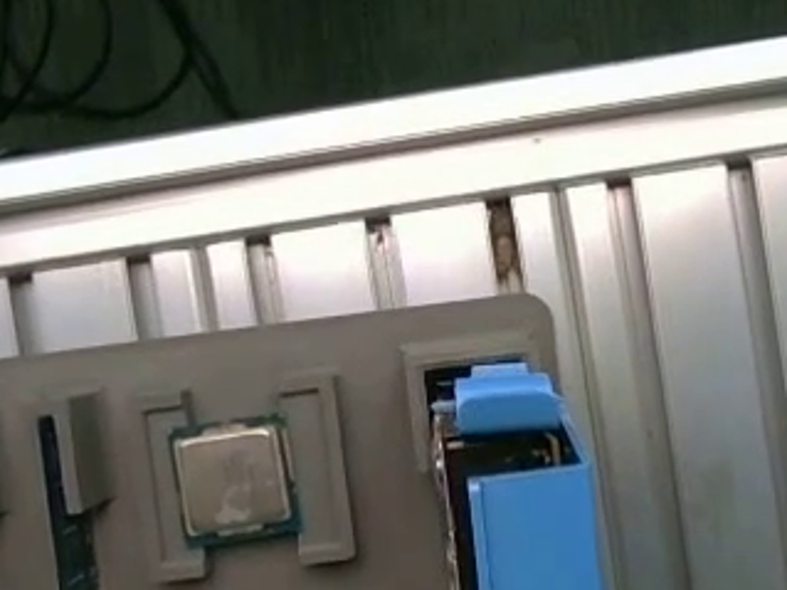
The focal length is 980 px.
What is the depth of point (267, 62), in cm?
115.3
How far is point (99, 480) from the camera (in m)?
0.304
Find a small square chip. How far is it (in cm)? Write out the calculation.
Pixel: (235, 472)
Opposite edges: (226, 422), (242, 537)
Size in the image = √((242 − 226)² + (537 − 422)²) = 116 px
Actual size ≈ 3.6 cm
Distance = focal length × actual size ÷ size in the image = 980 × 3.6 ÷ 116 = 30.4 cm
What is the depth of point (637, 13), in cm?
114.8
